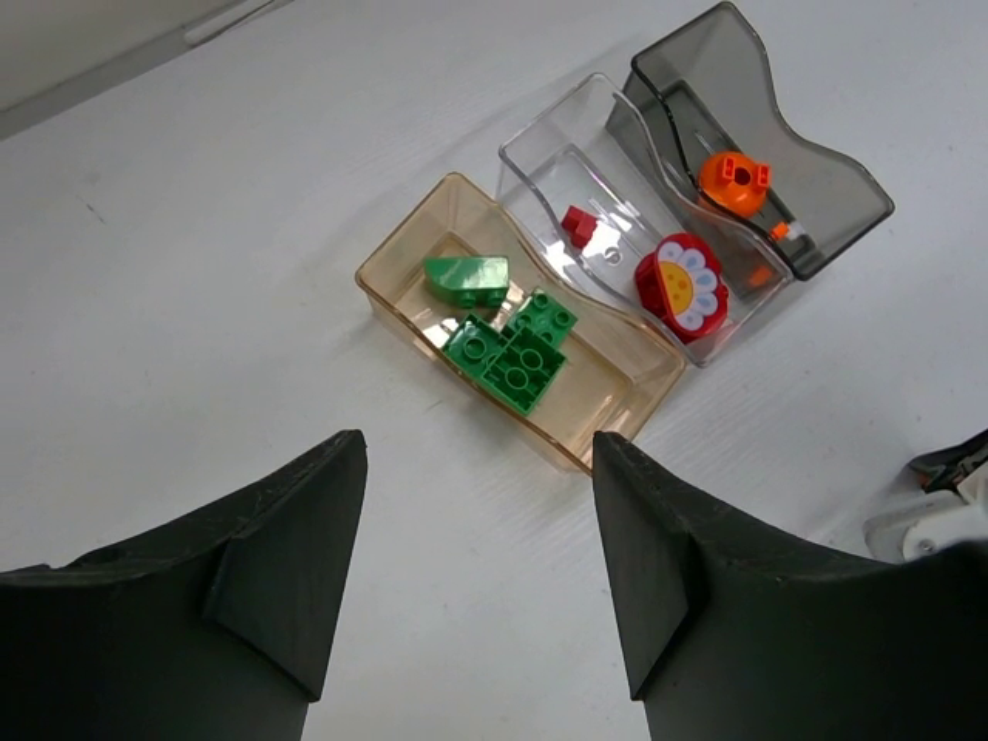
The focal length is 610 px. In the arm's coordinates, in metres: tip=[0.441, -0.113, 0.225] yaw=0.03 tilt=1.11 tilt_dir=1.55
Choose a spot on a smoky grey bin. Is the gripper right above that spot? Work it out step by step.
Smoky grey bin: at (818, 178)
Going straight down, the gripper lands at: (449, 484)
Error right in the image ≈ 0.226 m
Error up in the image ≈ 0.185 m
Image right, in the arm's axes = (cos(yaw), sin(yaw)) = (cos(0.03), sin(0.03)) = (1.000, 0.030)
Image up, in the arm's axes = (-sin(yaw), cos(yaw)) = (-0.030, 1.000)
Move = error right · image right + error up · image up = 0.226 · (1.000, 0.030) + 0.185 · (-0.030, 1.000) = (0.220, 0.192) m
Goal = tip + move = (0.441, -0.113) + (0.220, 0.192) = (0.661, 0.079) m
Length of the move = √(0.220² + 0.192²) = 0.292 m
Lined up (within 0.02 m)? 0.292 ≥ 0.02, so no
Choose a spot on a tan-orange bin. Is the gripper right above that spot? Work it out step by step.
Tan-orange bin: at (610, 386)
Going straight down, the gripper lands at: (449, 484)
Error right in the image ≈ 0.098 m
Error up in the image ≈ 0.059 m
Image right, in the arm's axes = (cos(yaw), sin(yaw)) = (cos(0.03), sin(0.03)) = (1.000, 0.030)
Image up, in the arm's axes = (-sin(yaw), cos(yaw)) = (-0.030, 1.000)
Move = error right · image right + error up · image up = 0.098 · (1.000, 0.030) + 0.059 · (-0.030, 1.000) = (0.096, 0.062) m
Goal = tip + move = (0.441, -0.113) + (0.096, 0.062) = (0.537, -0.051) m
Length of the move = √(0.096² + 0.062²) = 0.114 m
Lined up (within 0.02 m)? 0.114 ≥ 0.02, so no
